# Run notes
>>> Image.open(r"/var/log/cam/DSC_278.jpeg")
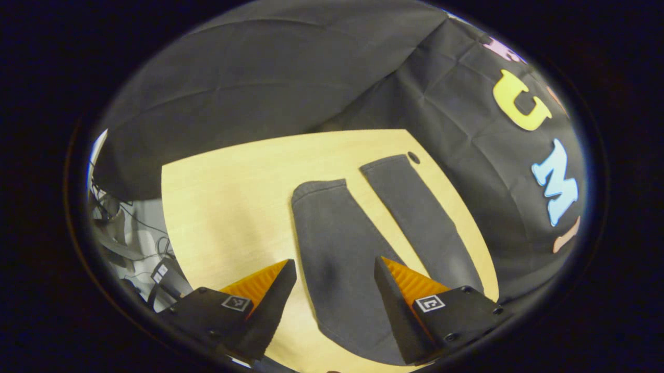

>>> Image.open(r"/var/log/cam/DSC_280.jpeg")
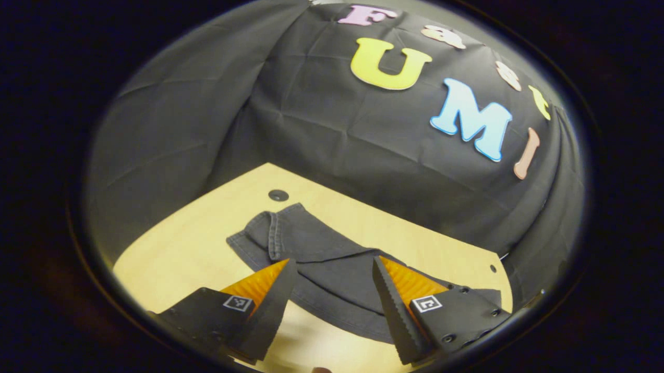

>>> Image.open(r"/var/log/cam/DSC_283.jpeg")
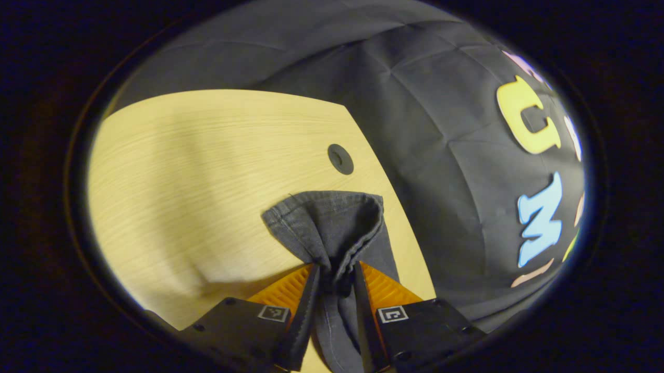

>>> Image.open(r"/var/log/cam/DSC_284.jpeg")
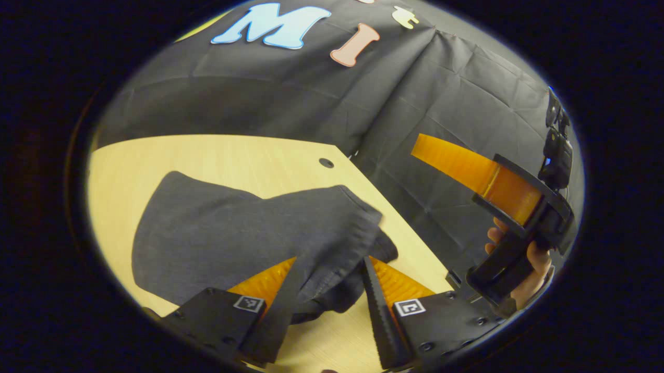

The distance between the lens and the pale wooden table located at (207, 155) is 34 centimetres.
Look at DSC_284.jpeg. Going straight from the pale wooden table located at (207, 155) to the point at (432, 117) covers 89 centimetres.
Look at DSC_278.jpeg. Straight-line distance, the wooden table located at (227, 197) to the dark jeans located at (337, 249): 21 centimetres.
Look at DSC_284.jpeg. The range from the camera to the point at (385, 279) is 9 centimetres.
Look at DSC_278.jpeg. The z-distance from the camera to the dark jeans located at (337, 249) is 26 centimetres.
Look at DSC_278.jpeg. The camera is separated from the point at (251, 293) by 7 centimetres.
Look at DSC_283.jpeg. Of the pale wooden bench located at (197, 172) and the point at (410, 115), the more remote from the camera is the point at (410, 115).
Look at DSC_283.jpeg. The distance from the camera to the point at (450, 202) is 45 centimetres.
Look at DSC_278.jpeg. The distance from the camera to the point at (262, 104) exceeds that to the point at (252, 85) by 13 centimetres.
